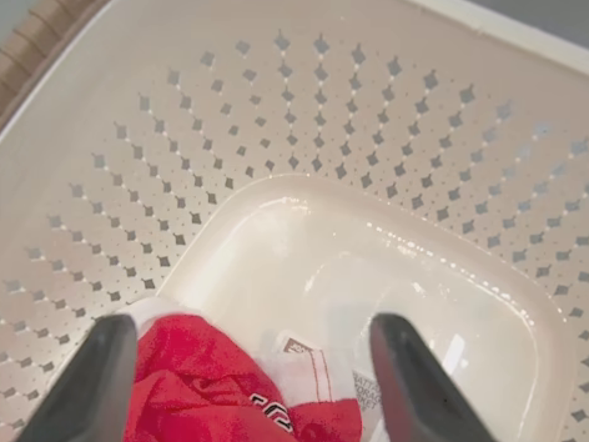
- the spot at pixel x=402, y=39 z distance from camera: 8 inches.
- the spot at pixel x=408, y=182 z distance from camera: 10 inches.
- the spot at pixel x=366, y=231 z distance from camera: 12 inches.
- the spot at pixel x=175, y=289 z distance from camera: 11 inches.
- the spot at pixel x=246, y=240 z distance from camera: 12 inches.
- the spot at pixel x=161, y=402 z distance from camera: 9 inches.
